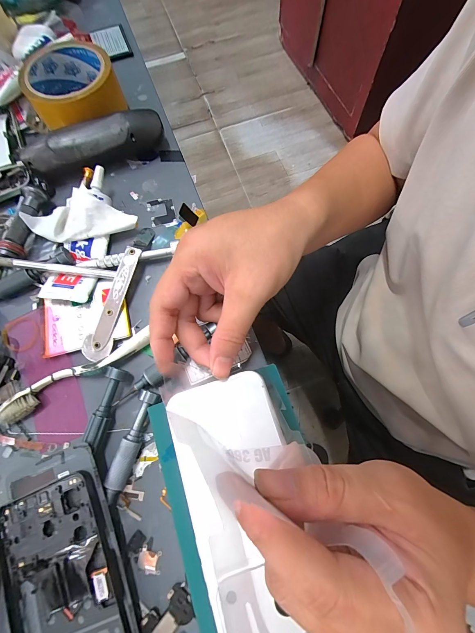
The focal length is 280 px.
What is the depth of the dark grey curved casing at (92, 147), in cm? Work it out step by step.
Endpoints: (20, 161), (162, 124)
Physical size ≈ 15.6 cm
Size in pixels = √((162 − 20)² + (161 − 124)²) = 147 px
Distance = focal length × physical size ÷ size in pixels = 280 × 15.6 ÷ 147 = 29.7 cm
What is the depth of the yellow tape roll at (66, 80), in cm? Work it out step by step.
Endpoints: (22, 92), (112, 66)
Physical size ≈ 10.5 cm
Size in pixels = √((112 − 22)² + (92 − 66)²) = 94 px
Distance = focal length × physical size ÷ size in pixels = 280 × 10.5 ÷ 94 = 31.3 cm
